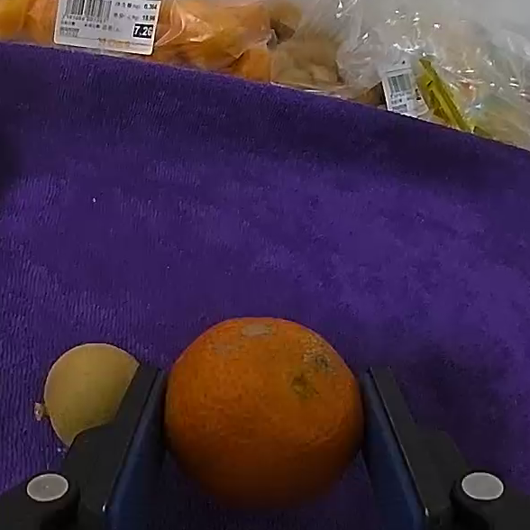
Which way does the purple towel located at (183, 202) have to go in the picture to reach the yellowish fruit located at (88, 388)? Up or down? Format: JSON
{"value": "down"}
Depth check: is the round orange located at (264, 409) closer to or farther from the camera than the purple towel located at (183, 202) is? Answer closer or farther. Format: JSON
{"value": "closer"}
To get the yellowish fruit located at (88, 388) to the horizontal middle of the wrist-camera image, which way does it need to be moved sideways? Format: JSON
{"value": "right"}
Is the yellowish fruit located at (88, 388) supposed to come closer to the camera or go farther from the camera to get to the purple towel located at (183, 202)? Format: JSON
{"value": "farther"}
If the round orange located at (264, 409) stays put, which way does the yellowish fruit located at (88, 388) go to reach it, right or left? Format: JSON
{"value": "right"}
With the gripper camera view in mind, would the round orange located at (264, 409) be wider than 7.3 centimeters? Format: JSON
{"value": false}
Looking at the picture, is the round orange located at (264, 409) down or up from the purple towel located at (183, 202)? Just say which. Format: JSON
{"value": "down"}
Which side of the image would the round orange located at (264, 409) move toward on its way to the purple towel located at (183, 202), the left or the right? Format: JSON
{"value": "left"}
